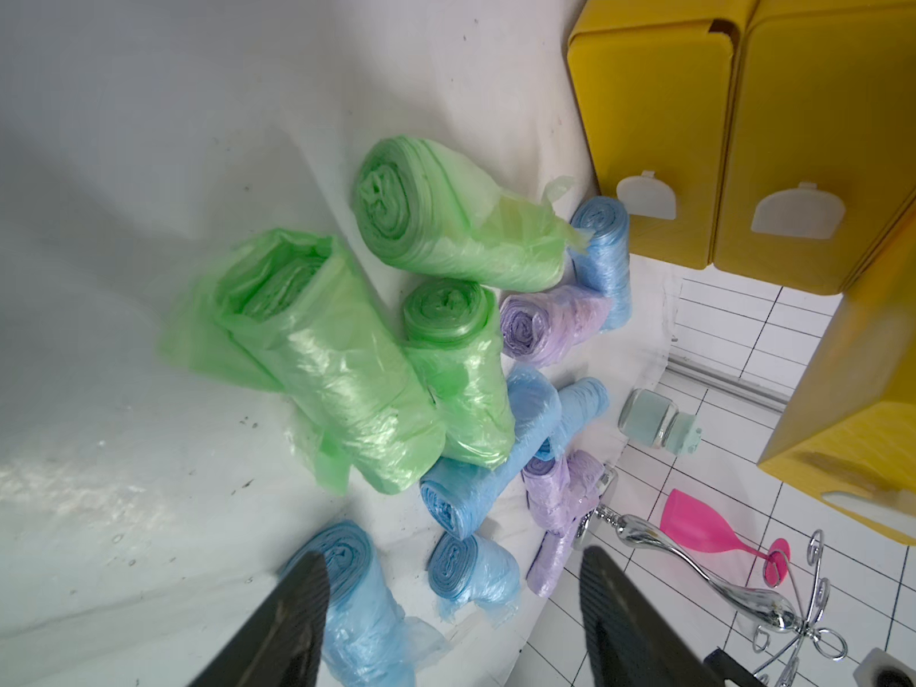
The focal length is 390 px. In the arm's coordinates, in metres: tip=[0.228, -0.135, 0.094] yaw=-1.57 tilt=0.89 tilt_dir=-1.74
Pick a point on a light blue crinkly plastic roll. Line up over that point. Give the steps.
Light blue crinkly plastic roll: at (470, 568)
Going straight down, the gripper lands at: (305, 440)
Offset right in the picture ≈ 0.074 m
Offset up in the picture ≈ -0.164 m
Picture right, in the arm's axes = (cos(yaw), sin(yaw)) = (cos(-1.57), sin(-1.57)) = (0.001, -1.000)
Picture up, in the arm's axes = (-sin(yaw), cos(yaw)) = (1.000, 0.001)
Move = offset right × picture right + offset up × picture up = 0.074 × (0.001, -1.000) + (-0.164) × (1.000, 0.001) = (-0.164, -0.074) m
Target = tip + move = (0.228, -0.135) + (-0.164, -0.074) = (0.064, -0.209) m
Distance to move = √((-0.164)² + (-0.074)²) = 0.180 m
Lined up already (within 0.02 m)? 0.180 ≥ 0.02, so no
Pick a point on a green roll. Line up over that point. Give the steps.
Green roll: at (439, 220)
Going straight down, the gripper lands at: (305, 440)
Offset right in the picture ≈ 0.050 m
Offset up in the picture ≈ 0.059 m
Picture right, in the arm's axes = (cos(yaw), sin(yaw)) = (cos(-1.57), sin(-1.57)) = (0.001, -1.000)
Picture up, in the arm's axes = (-sin(yaw), cos(yaw)) = (1.000, 0.001)
Move = offset right × picture right + offset up × picture up = 0.050 × (0.001, -1.000) + 0.059 × (1.000, 0.001) = (0.059, -0.050) m
Target = tip + move = (0.228, -0.135) + (0.059, -0.050) = (0.287, -0.185) m
Distance to move = √(0.059² + (-0.050)²) = 0.077 m
Lined up already (within 0.02 m)? 0.077 ≥ 0.02, so no
